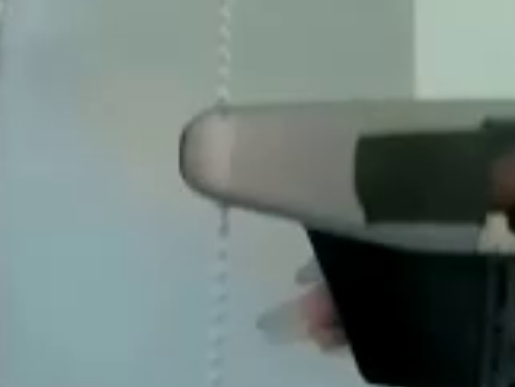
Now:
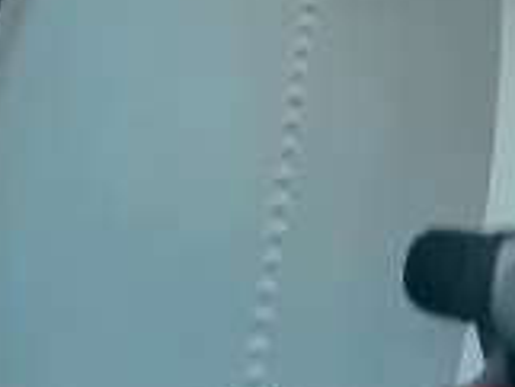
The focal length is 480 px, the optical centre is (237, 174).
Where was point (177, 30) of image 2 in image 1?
[131, 34]
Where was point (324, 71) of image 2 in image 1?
[262, 51]
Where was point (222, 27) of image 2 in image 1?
[169, 25]
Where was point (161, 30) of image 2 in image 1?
[118, 36]
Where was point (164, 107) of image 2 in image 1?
[129, 103]
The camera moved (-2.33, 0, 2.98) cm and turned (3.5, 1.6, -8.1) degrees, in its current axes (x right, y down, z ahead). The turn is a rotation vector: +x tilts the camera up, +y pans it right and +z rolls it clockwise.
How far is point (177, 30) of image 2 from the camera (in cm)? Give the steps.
Match in image 1: (131, 34)
Lens distortion: small
With the camera's turn undone = (131, 34) rotated by (-3.5, -1.6, 8.1) degrees = (137, 50)
Disparity in x = 137 - 177 = -40 px
Pixels from centre = 137 - 237 = -100 px
Depth = (focal length * move right - pixels from centre * move ahead) / disparity = (480 * (-2.33) - (-100) * 2.98) / (-40) = (-1118.4 - (-298)) / (-40) = -820.4 / (-40) = 20.5 cm
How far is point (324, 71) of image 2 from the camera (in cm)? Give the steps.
Match in image 1: (262, 51)
Lens distortion: small
With the camera's turn undone = (262, 51) rotated by (-3.5, -1.6, 8.1) degrees = (263, 86)
Disparity in x = 263 - 324 = -61 px
Pixels from centre = 263 - 237 = 26 px
Depth = (focal length * move right - pixels from centre * move ahead) / disparity = (480 * (-2.33) - 26 * 2.98) / (-61) = (-1118.4 - 77.48) / (-61) = -1195.88 / (-61) = 19.6 cm
